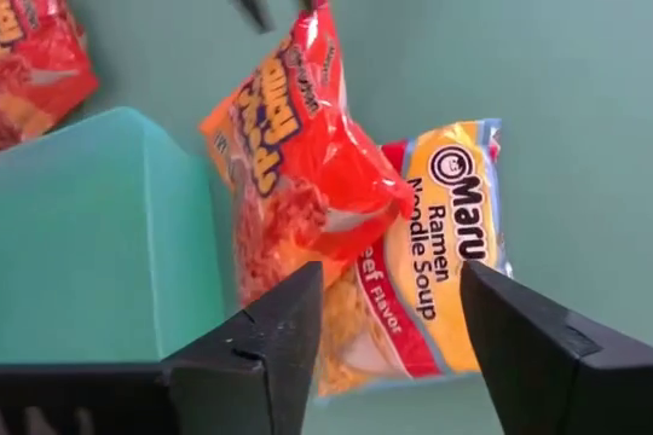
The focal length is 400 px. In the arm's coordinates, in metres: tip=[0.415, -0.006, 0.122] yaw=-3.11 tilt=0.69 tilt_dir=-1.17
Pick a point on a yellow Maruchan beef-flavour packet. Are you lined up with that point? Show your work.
Yellow Maruchan beef-flavour packet: at (445, 242)
Where the gripper would land, going straight down: (436, 303)
Error right in the image ≈ 0.005 m
Error up in the image ≈ 0.028 m
Image right, in the arm's axes = (cos(yaw), sin(yaw)) = (cos(-3.11), sin(-3.11)) = (-1.000, -0.032)
Image up, in the arm's axes = (-sin(yaw), cos(yaw)) = (0.032, -1.000)
Move = error right × image right + error up × image up = 0.005 × (-1.000, -0.032) + 0.028 × (0.032, -1.000) = (-0.004, -0.028) m
New position = tip + move = (0.415, -0.006) + (-0.004, -0.028) = (0.411, -0.034) m
Length of the move = √((-0.004)² + (-0.028)²) = 0.028 m
Lined up (within 0.02 m)? 0.028 ≥ 0.02, so no
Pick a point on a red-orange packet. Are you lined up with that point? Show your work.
Red-orange packet: at (301, 157)
Where the gripper would land, going straight down: (436, 303)
Error right in the image ≈ -0.054 m
Error up in the image ≈ 0.064 m
Image right, in the arm's axes = (cos(yaw), sin(yaw)) = (cos(-3.11), sin(-3.11)) = (-1.000, -0.032)
Image up, in the arm's axes = (-sin(yaw), cos(yaw)) = (0.032, -1.000)
Move = error right × image right + error up × image up = -0.054 × (-1.000, -0.032) + 0.064 × (0.032, -1.000) = (0.056, -0.062) m
New position = tip + move = (0.415, -0.006) + (0.056, -0.062) = (0.471, -0.068) m
Length of the move = √(0.056² + (-0.062)²) = 0.084 m
Lined up (within 0.02 m)? 0.084 ≥ 0.02, so no
